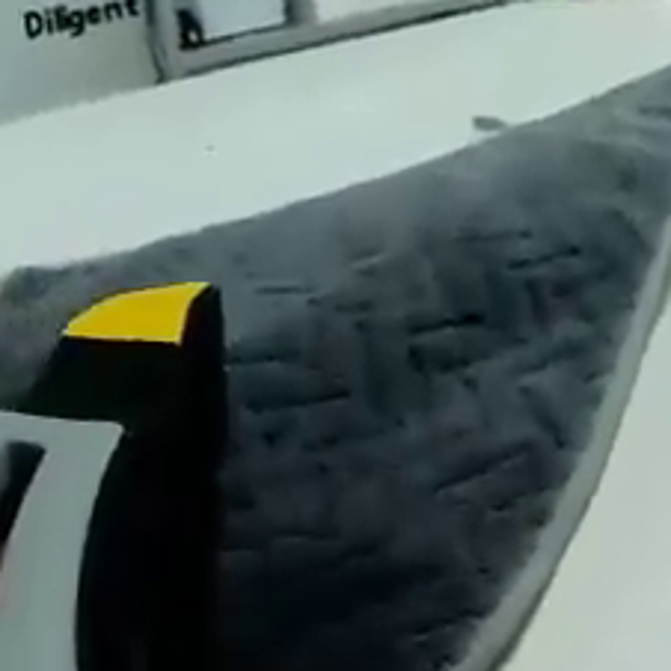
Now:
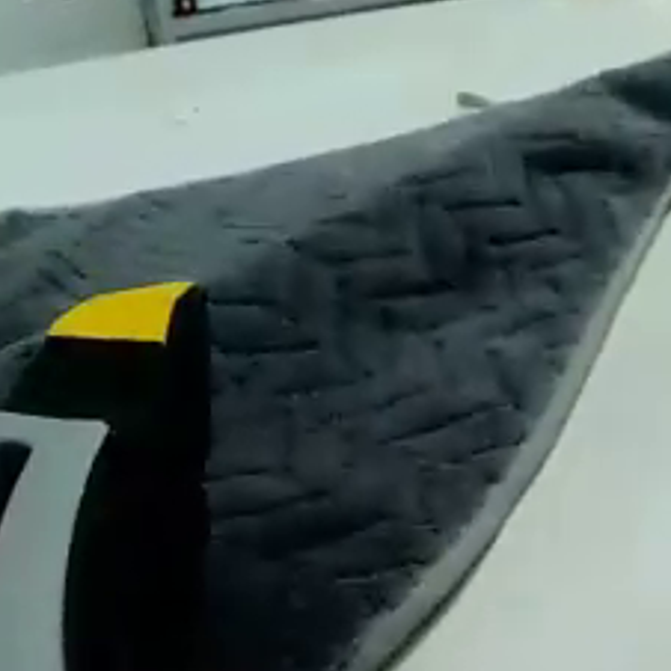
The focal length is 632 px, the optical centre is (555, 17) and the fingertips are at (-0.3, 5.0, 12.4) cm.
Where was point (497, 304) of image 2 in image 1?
[527, 337]
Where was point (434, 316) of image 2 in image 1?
[465, 352]
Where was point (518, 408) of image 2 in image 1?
[559, 445]
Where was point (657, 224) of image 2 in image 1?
out of view
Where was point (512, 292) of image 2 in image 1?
[541, 323]
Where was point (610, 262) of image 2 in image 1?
[636, 282]
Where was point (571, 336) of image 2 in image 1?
[605, 366]
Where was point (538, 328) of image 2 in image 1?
[570, 360]
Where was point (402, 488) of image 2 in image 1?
[452, 539]
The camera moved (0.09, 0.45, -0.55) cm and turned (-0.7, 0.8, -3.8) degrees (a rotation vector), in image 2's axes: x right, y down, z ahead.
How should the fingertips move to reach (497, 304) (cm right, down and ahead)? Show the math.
In image 1: (527, 337)
Lens distortion: too large to triangulate
Depth by eye ≈ 18.2 cm
Right of the camera ≈ -1.8 cm
Down from the camera ≈ 8.9 cm
Offset = (right, down, depth) - fingertips = (-1.8, 8.9, 18.2) - (-0.3, 5.0, 12.4) = (-1.5, 3.9, 5.8) cm
Would the fingertips close on that exact spot? no
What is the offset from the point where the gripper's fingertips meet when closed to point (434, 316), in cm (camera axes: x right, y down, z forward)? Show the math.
In image 1: (465, 352)
Lens distortion: too large to triangulate
Depth by eye ≈ 17.4 cm
Right of the camera ≈ -3.7 cm
Down from the camera ≈ 9.0 cm
Offset = (right, down, depth) - fingertips = (-3.7, 9.0, 17.4) - (-0.3, 5.0, 12.4) = (-3.4, 4.0, 5.0) cm
Would the fingertips close on that exact spot? no
